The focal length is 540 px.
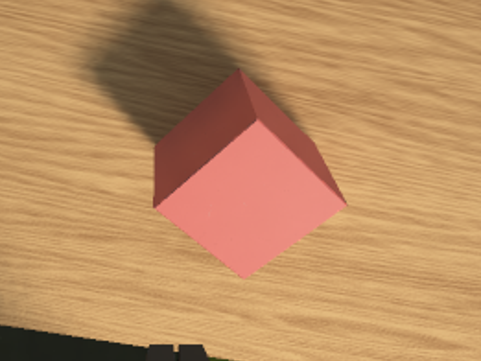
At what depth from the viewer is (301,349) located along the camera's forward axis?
1.151ft

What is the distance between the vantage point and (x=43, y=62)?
0.765 ft

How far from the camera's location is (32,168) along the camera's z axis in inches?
10.24

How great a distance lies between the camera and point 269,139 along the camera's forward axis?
20.7 centimetres

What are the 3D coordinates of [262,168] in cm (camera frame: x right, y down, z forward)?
(0.7, -0.5, 21.3)

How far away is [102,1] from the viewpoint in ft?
0.735

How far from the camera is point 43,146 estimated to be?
255 mm

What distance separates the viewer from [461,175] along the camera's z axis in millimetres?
296

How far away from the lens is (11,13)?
22.0cm
